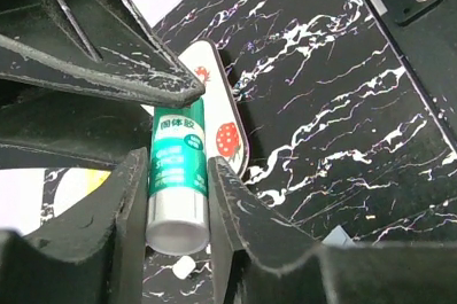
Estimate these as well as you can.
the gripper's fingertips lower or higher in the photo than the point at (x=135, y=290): Higher.
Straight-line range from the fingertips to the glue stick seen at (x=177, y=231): 3.3 centimeters.
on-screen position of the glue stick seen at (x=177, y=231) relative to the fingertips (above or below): Below.
